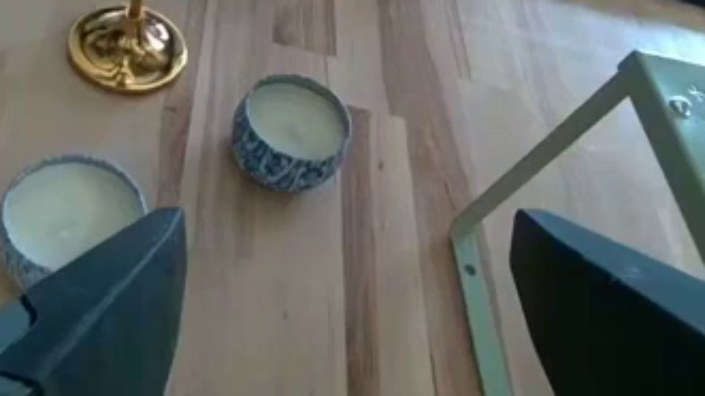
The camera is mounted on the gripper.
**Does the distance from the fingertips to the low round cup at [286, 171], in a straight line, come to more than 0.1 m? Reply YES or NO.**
YES

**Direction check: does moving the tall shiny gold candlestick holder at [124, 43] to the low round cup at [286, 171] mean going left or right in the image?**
Right

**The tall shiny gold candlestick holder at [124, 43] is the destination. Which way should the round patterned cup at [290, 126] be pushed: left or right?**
Left

